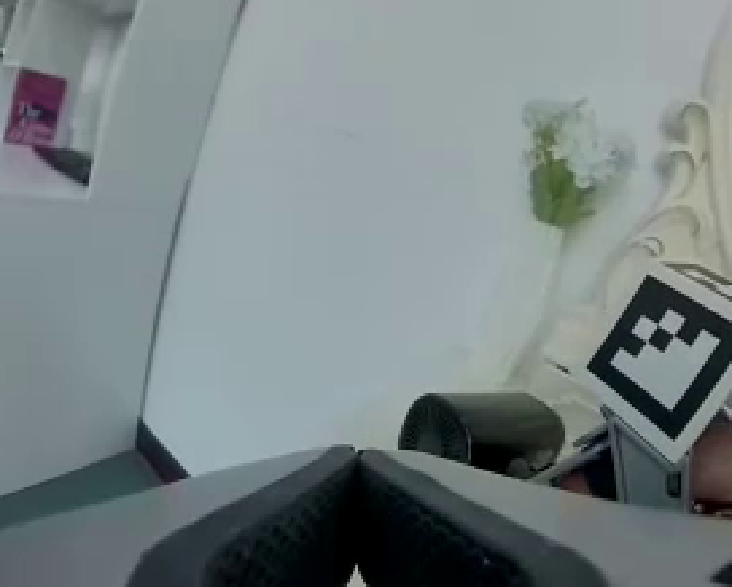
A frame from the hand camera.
Question: Distance of the spot at pixel (407, 262) from the lens?
Answer: about 0.640 m

Question: Which object has the greater depth, the spot at pixel (531, 467) or the spot at pixel (701, 214)?
Answer: the spot at pixel (701, 214)

Question: how far is it the spot at pixel (364, 429) to the spot at pixel (133, 416)
Answer: about 0.760 m

Question: distance camera the spot at pixel (364, 429)
Answer: about 0.695 m

Question: Tell me the distance between the spot at pixel (375, 141) and the spot at pixel (493, 152).
Answer: about 0.203 m

Question: For this image, determine the depth of the spot at pixel (133, 416).
Answer: about 1.052 m

Question: The spot at pixel (375, 141) is how far from the camera?
Answer: about 0.654 m

Question: How far off is the spot at pixel (493, 152) from whoever took this picture?
Answer: about 0.558 m

